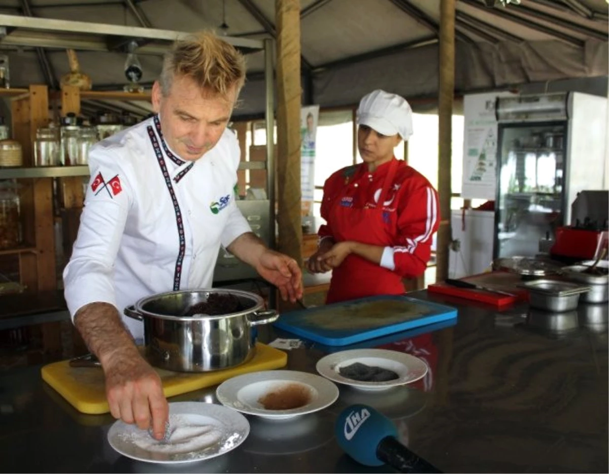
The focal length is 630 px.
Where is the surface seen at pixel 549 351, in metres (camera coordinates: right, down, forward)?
(0.63, 0.29, 1.62)

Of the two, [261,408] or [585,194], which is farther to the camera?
[585,194]

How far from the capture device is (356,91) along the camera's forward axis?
25.8 feet

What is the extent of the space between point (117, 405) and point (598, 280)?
1718mm

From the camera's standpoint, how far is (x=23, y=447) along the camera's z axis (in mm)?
1065

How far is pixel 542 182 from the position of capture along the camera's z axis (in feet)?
18.4

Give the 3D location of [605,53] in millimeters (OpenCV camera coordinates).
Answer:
(2483, -1519, 5223)

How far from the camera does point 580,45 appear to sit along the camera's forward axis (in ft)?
17.7

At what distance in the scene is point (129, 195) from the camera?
59.8 inches

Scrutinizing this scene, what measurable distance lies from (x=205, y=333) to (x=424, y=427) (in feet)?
1.50

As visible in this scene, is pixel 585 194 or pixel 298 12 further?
pixel 298 12

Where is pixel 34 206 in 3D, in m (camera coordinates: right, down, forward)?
(-1.38, -0.16, 3.23)

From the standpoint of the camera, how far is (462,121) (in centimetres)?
700

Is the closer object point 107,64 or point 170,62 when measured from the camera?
point 170,62

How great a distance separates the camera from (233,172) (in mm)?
1870

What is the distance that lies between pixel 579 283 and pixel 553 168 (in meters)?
3.57

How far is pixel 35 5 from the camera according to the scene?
7.15 metres

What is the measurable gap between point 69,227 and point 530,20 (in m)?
4.14

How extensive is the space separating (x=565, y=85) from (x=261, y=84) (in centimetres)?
462

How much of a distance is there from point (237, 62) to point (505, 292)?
128 centimetres

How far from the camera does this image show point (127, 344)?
1.10 m

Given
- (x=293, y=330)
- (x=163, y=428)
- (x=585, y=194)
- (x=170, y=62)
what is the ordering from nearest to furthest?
(x=163, y=428) → (x=170, y=62) → (x=293, y=330) → (x=585, y=194)

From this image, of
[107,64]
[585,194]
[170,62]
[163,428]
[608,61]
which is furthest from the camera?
[107,64]
